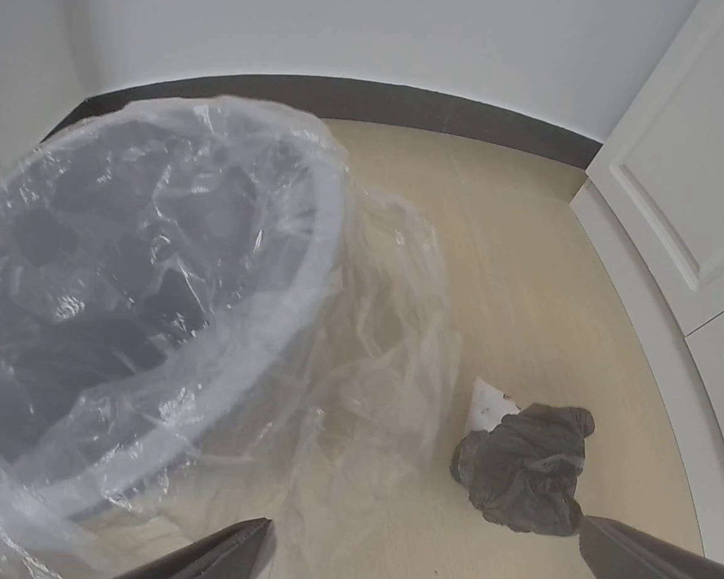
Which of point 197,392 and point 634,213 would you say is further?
point 634,213

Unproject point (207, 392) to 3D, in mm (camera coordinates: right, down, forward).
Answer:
(-44, 27, 84)

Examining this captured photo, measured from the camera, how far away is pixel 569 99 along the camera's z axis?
636 mm

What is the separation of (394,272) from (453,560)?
35.3cm

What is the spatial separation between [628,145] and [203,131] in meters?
0.641

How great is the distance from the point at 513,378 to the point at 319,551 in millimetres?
295

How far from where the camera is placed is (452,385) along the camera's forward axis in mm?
348

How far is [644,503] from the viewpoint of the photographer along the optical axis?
0.834ft

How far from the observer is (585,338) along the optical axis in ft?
1.348

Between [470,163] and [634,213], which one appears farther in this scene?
[470,163]

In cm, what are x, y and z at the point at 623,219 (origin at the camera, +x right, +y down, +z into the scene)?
(45.1, -15.0, 46.6)

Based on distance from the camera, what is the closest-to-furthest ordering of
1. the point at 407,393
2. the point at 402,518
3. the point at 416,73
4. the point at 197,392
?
the point at 197,392 < the point at 402,518 < the point at 407,393 < the point at 416,73

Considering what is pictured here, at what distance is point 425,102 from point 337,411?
0.666m

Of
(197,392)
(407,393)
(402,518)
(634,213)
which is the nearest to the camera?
(197,392)

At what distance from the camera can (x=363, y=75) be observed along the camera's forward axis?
63.5cm

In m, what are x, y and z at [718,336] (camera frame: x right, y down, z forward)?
(0.471, 0.033, 0.269)

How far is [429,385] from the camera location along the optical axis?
1.135 ft

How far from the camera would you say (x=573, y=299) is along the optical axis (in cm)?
45.7

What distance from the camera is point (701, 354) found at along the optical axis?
0.954 feet

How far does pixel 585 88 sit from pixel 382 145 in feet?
1.638

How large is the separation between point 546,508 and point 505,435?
0.061m

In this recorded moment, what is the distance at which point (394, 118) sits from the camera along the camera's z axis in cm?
70.8

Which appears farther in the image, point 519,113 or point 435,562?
point 519,113
